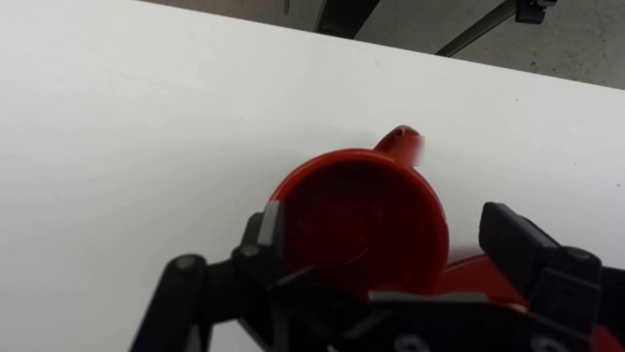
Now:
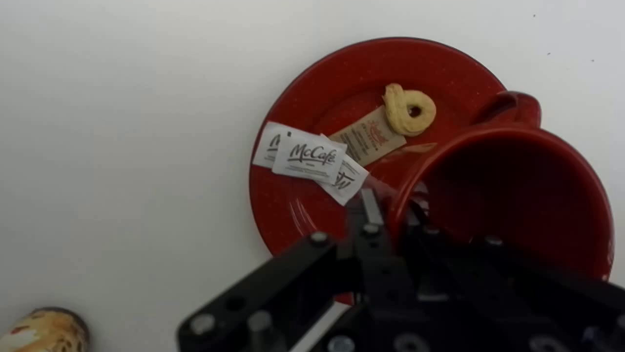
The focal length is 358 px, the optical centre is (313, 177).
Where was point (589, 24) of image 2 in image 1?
out of view
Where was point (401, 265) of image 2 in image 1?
on the gripper
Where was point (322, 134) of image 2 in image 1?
out of view
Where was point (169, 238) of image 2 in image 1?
out of view
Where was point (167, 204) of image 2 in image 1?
out of view
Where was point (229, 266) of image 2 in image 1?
out of view
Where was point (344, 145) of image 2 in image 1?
out of view
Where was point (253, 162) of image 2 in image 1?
out of view
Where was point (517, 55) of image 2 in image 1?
[604, 230]
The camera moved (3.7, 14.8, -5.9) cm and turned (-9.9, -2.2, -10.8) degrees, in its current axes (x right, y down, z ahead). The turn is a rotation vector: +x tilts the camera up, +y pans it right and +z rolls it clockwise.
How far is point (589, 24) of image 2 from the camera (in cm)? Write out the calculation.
Same point in image 1: out of view, so can't triangulate
Depth ~ 32.6 cm
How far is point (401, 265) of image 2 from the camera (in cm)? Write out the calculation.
Same point in image 1: it moves with the camera, so can't triangulate
Depth ~ 10.2 cm
